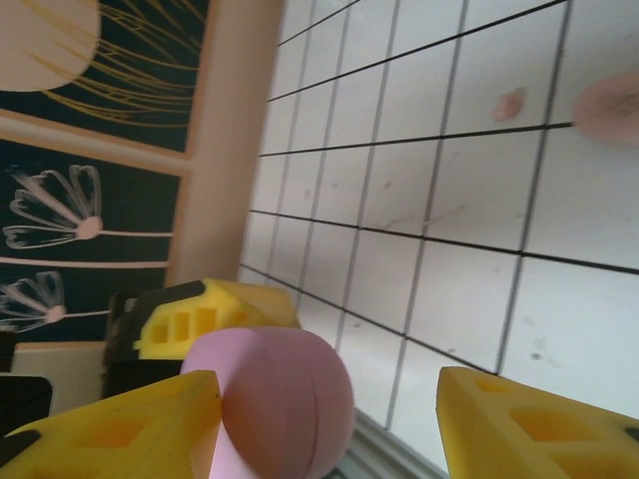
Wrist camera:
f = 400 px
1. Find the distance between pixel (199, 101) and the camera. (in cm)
72.1 cm.
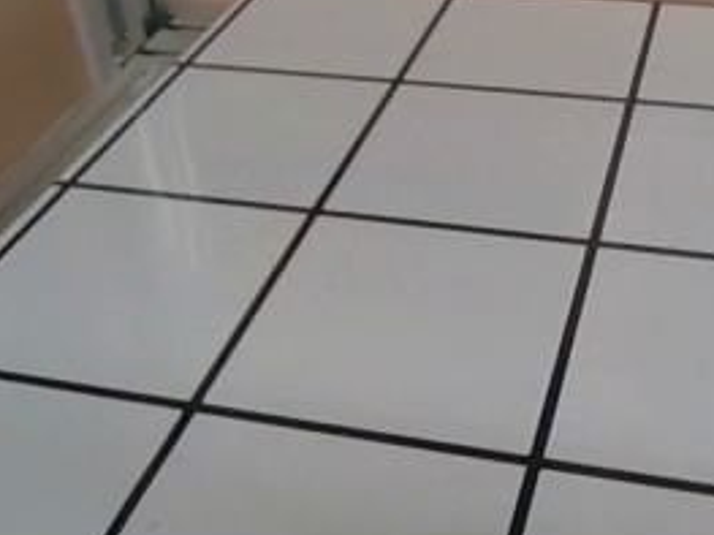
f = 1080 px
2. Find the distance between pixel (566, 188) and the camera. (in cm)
38.4 cm.
